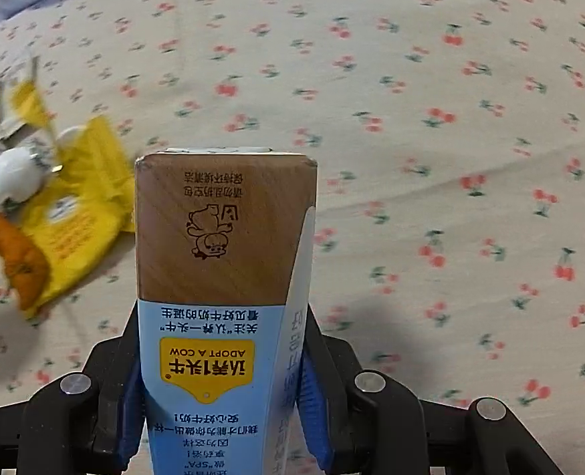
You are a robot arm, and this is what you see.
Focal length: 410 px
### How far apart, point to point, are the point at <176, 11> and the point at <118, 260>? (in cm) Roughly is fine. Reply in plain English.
A string stretched from the point at <176, 11> to the point at <118, 260> would measure 20 cm.

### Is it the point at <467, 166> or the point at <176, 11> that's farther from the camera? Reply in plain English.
Between the point at <467, 166> and the point at <176, 11>, the object deeper in the scene is the point at <176, 11>.

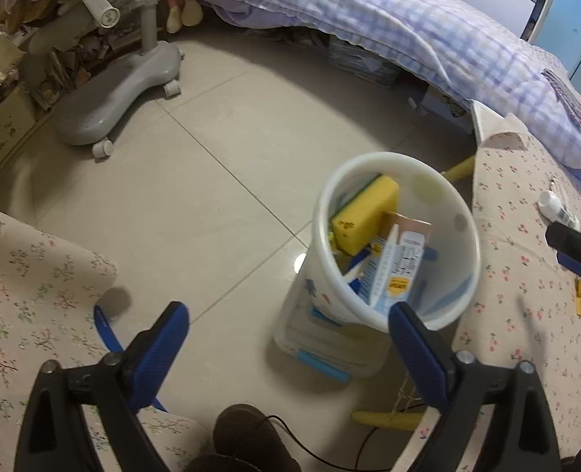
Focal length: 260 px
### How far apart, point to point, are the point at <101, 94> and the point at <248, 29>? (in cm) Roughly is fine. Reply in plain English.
A string stretched from the point at <101, 94> to the point at <248, 29> would measure 72 cm.

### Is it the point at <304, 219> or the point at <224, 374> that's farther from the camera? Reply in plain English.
Between the point at <304, 219> and the point at <224, 374>, the object deeper in the scene is the point at <304, 219>.

